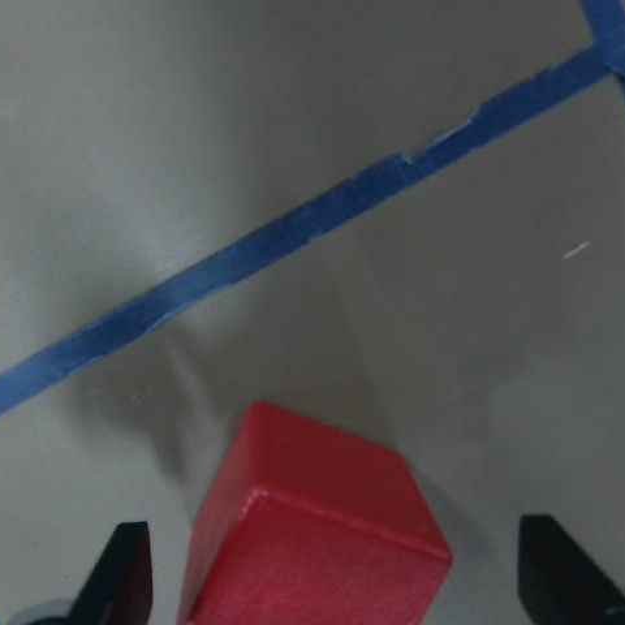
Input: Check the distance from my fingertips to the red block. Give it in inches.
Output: 1.3 inches.
